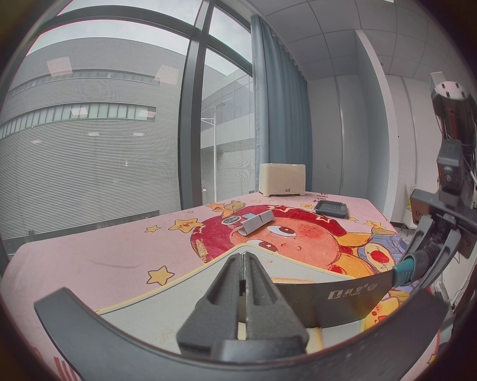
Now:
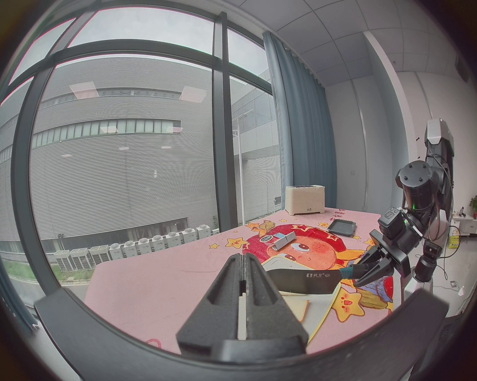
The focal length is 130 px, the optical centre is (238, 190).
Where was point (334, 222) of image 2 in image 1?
[320, 204]
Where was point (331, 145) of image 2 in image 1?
[308, 138]
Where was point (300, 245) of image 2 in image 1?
[281, 229]
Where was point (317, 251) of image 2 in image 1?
[308, 235]
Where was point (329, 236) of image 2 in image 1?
[318, 217]
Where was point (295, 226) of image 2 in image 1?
[272, 207]
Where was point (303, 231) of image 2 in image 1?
[283, 211]
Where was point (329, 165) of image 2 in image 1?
[306, 157]
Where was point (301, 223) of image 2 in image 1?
[279, 203]
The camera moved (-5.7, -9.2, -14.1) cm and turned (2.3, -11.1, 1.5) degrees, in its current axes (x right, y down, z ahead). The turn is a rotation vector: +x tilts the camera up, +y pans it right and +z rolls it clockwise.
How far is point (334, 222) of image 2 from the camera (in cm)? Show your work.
In image 1: (320, 204)
Lens distortion: too large to triangulate
Depth by eye ≈ 52.6 cm
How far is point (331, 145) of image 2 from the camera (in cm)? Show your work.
In image 1: (308, 138)
Lens distortion: too large to triangulate
Depth by eye ≈ 205.0 cm
